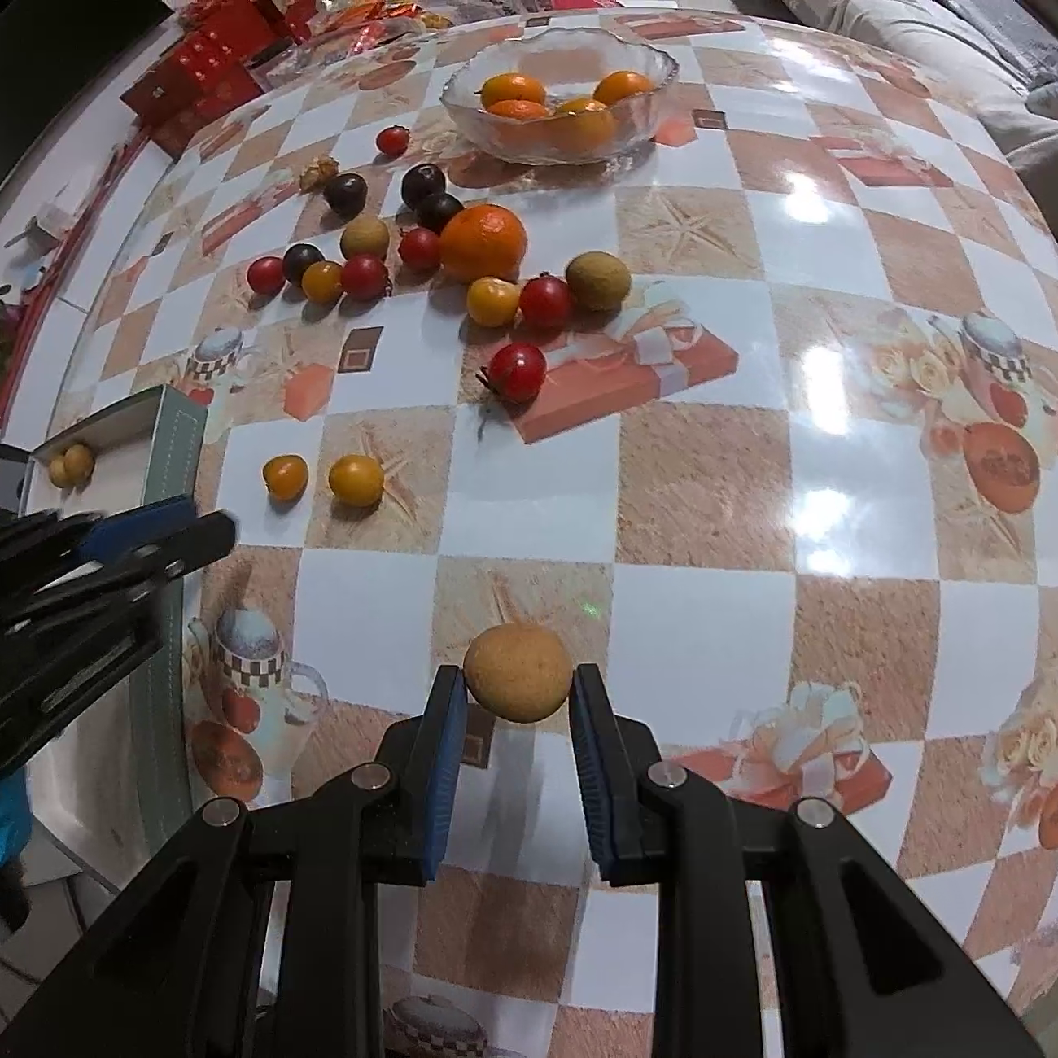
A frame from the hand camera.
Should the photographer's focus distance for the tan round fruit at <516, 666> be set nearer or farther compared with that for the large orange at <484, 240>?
nearer
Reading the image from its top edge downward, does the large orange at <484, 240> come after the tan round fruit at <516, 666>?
no
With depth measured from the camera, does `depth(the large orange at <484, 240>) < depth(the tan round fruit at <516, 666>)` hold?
no
